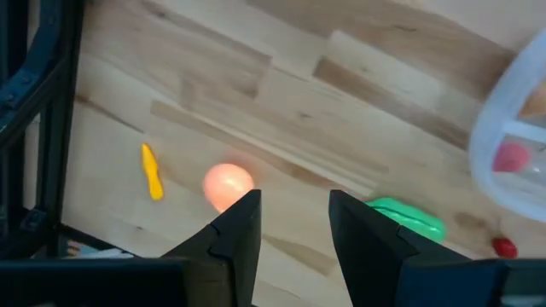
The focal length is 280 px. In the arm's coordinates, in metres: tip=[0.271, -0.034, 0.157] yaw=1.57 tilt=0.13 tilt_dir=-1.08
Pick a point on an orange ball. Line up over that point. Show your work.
Orange ball: at (228, 182)
Spot straight below the gripper: (307, 104)
Gap right in the picture ≈ -0.074 m
Gap up in the picture ≈ -0.071 m
Picture right, in the arm's axes = (cos(yaw), sin(yaw)) = (cos(1.57), sin(1.57)) = (0.001, 1.000)
Picture up, in the arm's axes = (-sin(yaw), cos(yaw)) = (-1.000, 0.001)
Move = gap right × picture right + gap up × picture up = -0.074 × (0.001, 1.000) + (-0.071) × (-1.000, 0.001) = (0.071, -0.074) m
New position = tip + move = (0.271, -0.034) + (0.071, -0.074) = (0.342, -0.108) m
Distance to move = √(0.071² + (-0.074)²) = 0.103 m
Lined up to begin with (within 0.02 m)? 0.103 ≥ 0.02, so no
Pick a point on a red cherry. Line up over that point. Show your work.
Red cherry: at (505, 247)
Spot straight below the gripper: (307, 104)
Gap right in the picture ≈ 0.217 m
Gap up in the picture ≈ -0.146 m
Picture right, in the arm's axes = (cos(yaw), sin(yaw)) = (cos(1.57), sin(1.57)) = (0.001, 1.000)
Picture up, in the arm's axes = (-sin(yaw), cos(yaw)) = (-1.000, 0.001)
Move = gap right × picture right + gap up × picture up = 0.217 × (0.001, 1.000) + (-0.146) × (-1.000, 0.001) = (0.146, 0.217) m
New position = tip + move = (0.271, -0.034) + (0.146, 0.217) = (0.417, 0.183) m
Distance to move = √(0.146² + 0.217²) = 0.262 m
Lined up to begin with (within 0.02 m)? 0.262 ≥ 0.02, so no
